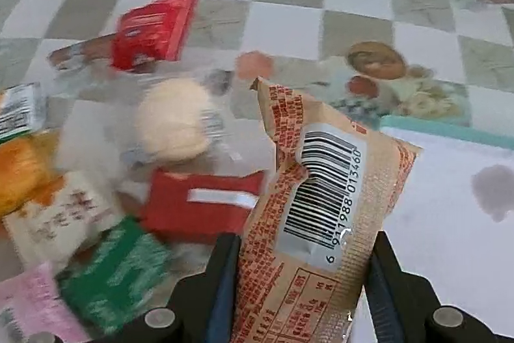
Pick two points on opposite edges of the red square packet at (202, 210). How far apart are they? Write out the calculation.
Real span ≈ 4.4 cm
Edges: (202, 243), (203, 174)
Span in pixels = √((203 − 202)² + (243 − 174)²) = 69 px
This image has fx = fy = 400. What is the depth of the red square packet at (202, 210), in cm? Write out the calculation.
Distance from the camera = focal length × real span ÷ span in pixels = 400 × 4.4 ÷ 69 = 25.5 cm
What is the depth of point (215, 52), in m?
0.33
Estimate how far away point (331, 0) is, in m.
0.36
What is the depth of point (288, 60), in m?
0.33
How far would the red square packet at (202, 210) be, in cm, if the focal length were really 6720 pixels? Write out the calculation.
Distance from the camera = focal length × real span ÷ span in pixels = 6720 × 4.4 ÷ 69 = 428.5 cm
